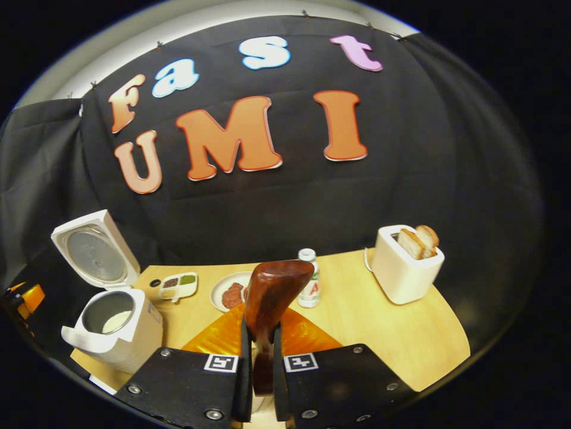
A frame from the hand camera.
Question: The surface at (394, 159) to the spoon at (272, 292), how far?
Answer: I'd say 75.8 centimetres.

Question: From the camera's point of view, is the spoon at (272, 292) or the surface at (150, 208) farther away?
Answer: My answer is the surface at (150, 208).

Question: camera to the surface at (229, 252) distance pls
Answer: Around 80.7 centimetres.

Question: In terms of distance to the camera, which is greater: the surface at (188, 224) or the surface at (394, 159)?
Answer: The surface at (188, 224) is deeper.

Question: Depth of the surface at (127, 139) from the viewer?
Answer: 58.6 centimetres, roughly.

Question: depth from camera for the surface at (221, 204)
Answer: About 71.8 centimetres.

